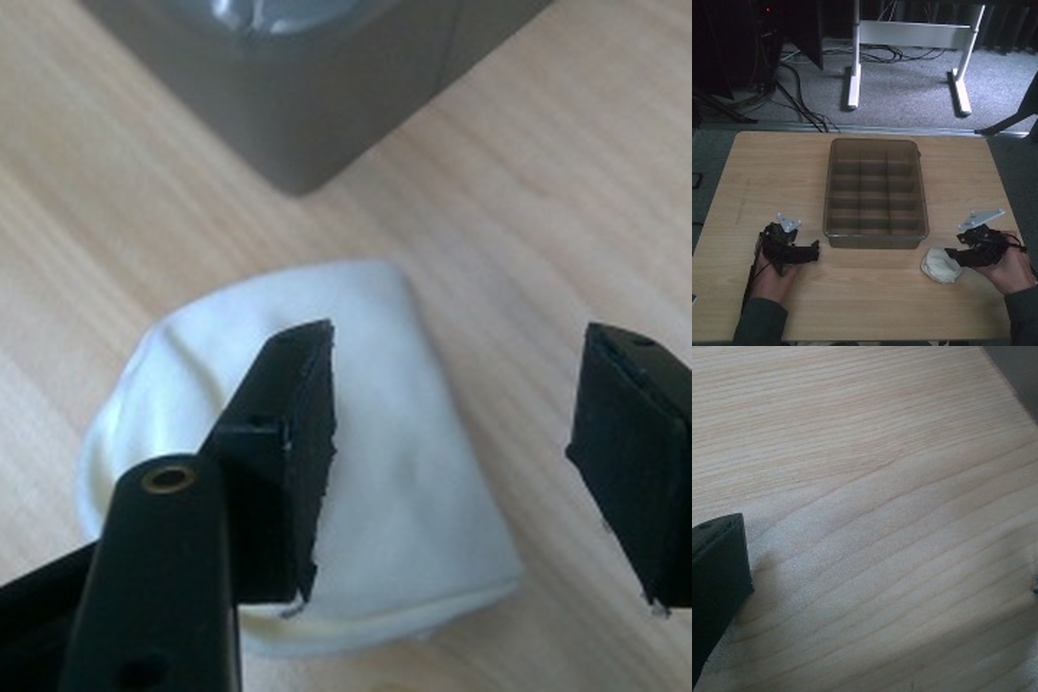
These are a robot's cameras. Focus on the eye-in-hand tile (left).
Please tell me the depth of the cloth @ (174,401) as seen from the camera. Measure in centimetres. No need to be exact. Reply in plain English.
Depth: 15 cm.

Say the depth of the tray @ (318,88). Measure in centimetres. No need to be exact. Reply in plain English.
Close to 14 cm.

What's the length of the vector from the surface at (102,486) to the cloth @ (174,401), in centimetres? No need to be exact. Reply in plain English.
About 3 cm apart.

Please report the distance between the lens and the surface at (350,145). Measure in centimetres. No need to be exact. Reply in plain English.
17 cm, roughly.

Distance of the surface at (664,203) from the lens, in centimetres? No need to be exact. Reply in plain English.
Around 18 cm.

